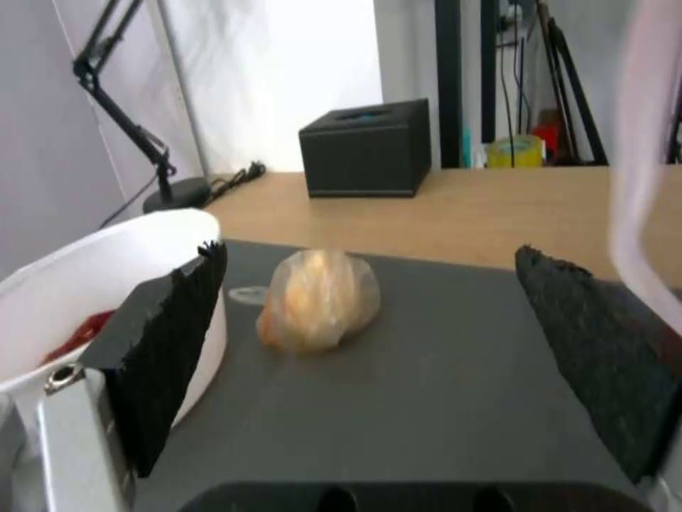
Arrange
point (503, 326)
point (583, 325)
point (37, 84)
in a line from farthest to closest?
point (37, 84) > point (503, 326) > point (583, 325)

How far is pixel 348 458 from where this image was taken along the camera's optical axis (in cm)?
25.0

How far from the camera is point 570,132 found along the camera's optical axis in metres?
2.07

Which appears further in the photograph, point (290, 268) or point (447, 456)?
point (290, 268)

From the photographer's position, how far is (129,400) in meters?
0.07

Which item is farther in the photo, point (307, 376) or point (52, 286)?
point (52, 286)

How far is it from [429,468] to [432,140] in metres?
0.66

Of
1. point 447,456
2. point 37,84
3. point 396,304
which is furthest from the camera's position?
point 37,84

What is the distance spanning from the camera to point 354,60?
2.132 feet

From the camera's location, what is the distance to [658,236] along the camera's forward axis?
1.198 feet

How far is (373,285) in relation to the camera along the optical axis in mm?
341

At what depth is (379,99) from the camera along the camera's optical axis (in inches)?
25.83

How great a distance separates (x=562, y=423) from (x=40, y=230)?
3.912 ft

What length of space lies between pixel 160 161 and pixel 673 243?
855mm

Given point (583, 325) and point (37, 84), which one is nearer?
point (583, 325)

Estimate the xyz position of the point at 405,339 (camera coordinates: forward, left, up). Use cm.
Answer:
(32.6, -6.0, -5.9)

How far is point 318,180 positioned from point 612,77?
259.1 centimetres

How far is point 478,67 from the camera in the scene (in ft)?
3.77

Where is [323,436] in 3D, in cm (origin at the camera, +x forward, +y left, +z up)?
(26.7, 1.4, -10.6)

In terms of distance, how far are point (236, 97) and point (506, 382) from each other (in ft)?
2.47

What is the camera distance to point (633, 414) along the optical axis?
0.251 ft

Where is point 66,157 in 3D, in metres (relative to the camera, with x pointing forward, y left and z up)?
(0.973, 0.787, 0.211)

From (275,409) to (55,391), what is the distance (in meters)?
0.24
